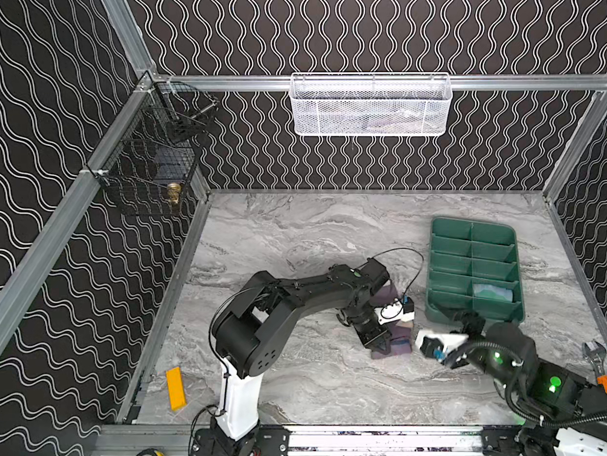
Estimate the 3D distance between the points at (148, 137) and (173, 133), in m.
0.083
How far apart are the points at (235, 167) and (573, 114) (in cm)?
104.2
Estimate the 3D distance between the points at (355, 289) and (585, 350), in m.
0.624
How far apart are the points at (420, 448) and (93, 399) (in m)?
0.693
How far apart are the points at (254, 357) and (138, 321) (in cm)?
59.4
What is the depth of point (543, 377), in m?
0.584
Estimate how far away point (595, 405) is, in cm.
53.4
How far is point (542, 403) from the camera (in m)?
0.560
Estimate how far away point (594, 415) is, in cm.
52.6
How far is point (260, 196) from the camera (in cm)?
122.4
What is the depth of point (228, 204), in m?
1.198
